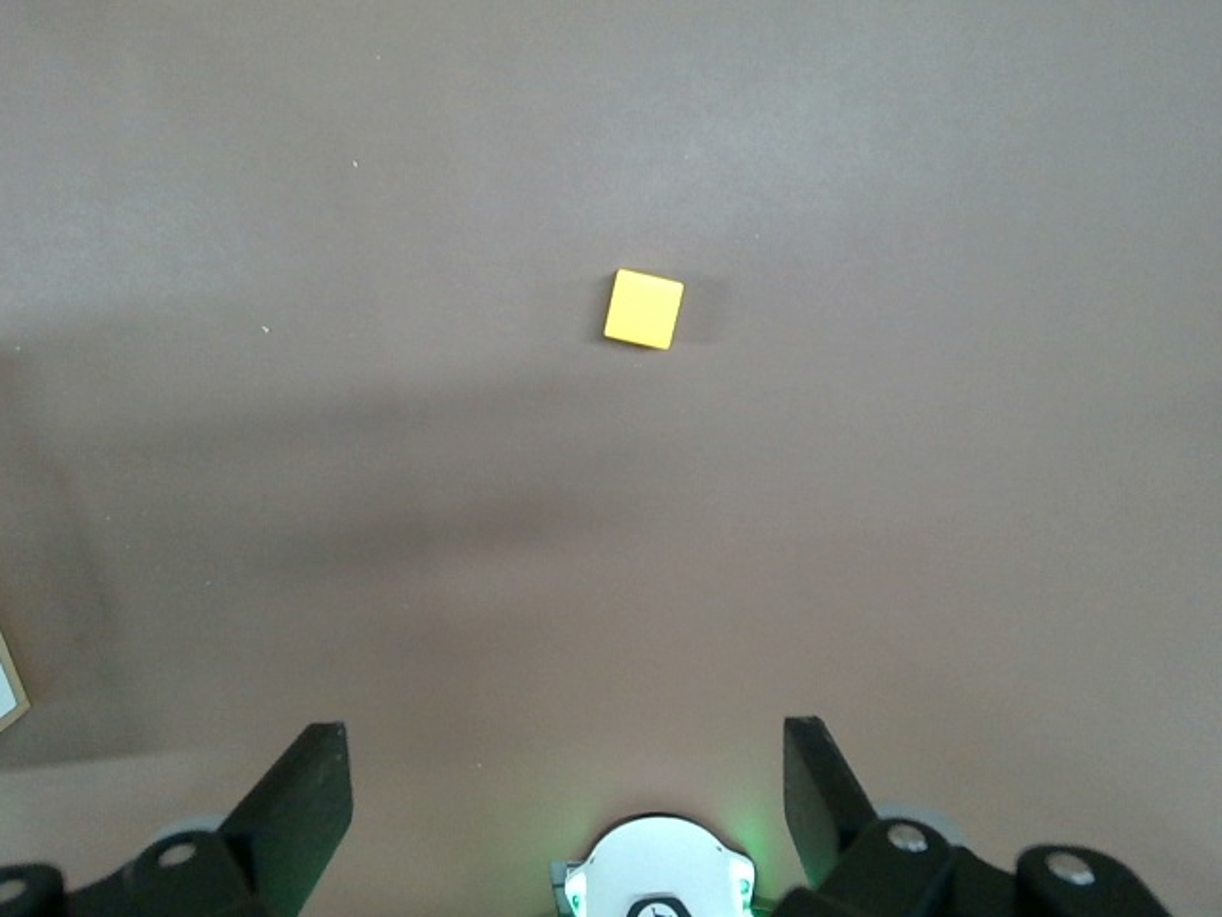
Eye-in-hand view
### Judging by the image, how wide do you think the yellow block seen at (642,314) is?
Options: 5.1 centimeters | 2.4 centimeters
5.1 centimeters

